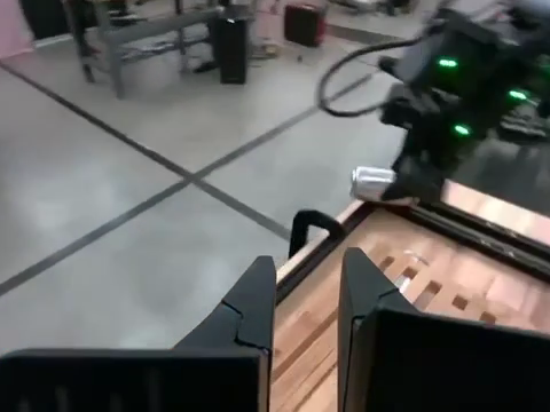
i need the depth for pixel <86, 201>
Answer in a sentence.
The estimated depth of pixel <86, 201> from the camera is 203.6 cm.
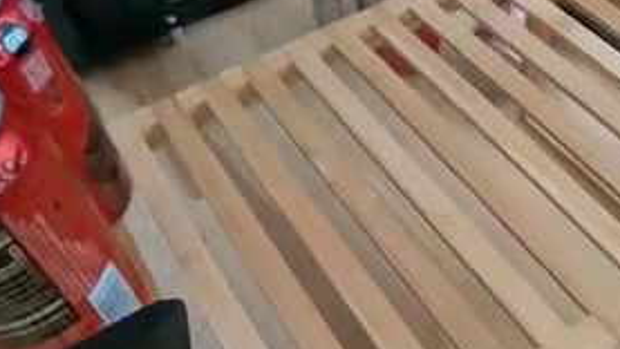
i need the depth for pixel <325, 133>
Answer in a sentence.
The estimated depth of pixel <325, 133> from the camera is 40.3 cm.
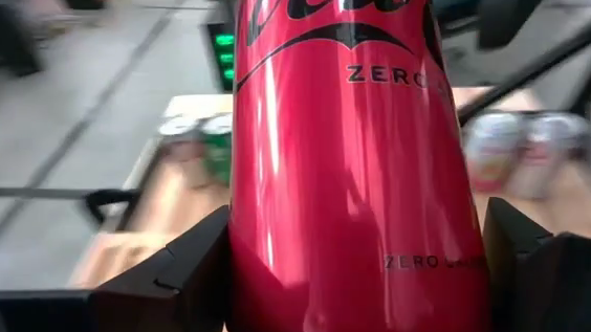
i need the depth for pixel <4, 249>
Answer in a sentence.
The estimated depth of pixel <4, 249> from the camera is 156.8 cm.
